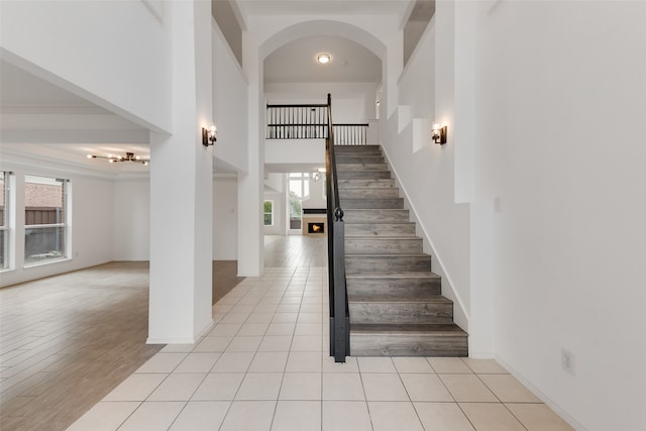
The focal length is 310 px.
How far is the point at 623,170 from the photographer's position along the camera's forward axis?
1529 mm

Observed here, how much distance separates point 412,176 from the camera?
432 cm

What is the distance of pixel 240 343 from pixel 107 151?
5463 mm

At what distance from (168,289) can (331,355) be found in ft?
5.73

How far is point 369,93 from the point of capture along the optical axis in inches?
368

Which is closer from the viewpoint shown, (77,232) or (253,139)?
(253,139)

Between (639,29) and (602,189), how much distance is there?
2.52 feet

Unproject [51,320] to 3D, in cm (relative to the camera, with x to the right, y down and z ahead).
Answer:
(-334, 129, 377)

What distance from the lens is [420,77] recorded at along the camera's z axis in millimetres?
4523

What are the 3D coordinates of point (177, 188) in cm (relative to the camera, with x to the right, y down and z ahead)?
(-147, -27, 308)

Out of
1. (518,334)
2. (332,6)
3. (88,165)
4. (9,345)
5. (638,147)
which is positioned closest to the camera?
(638,147)

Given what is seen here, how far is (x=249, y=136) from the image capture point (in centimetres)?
596

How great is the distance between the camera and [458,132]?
3000mm

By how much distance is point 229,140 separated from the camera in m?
4.76

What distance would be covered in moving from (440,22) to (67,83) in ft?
11.4

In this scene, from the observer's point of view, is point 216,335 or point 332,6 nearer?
point 216,335

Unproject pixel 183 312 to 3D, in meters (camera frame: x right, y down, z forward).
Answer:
(-1.40, 0.97, 3.06)

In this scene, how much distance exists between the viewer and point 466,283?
109 inches

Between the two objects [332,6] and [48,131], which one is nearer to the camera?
[48,131]

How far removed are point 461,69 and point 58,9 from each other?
314cm

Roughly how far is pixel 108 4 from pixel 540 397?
412 centimetres

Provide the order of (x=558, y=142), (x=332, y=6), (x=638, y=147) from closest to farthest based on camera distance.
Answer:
(x=638, y=147)
(x=558, y=142)
(x=332, y=6)

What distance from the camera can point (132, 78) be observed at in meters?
2.49
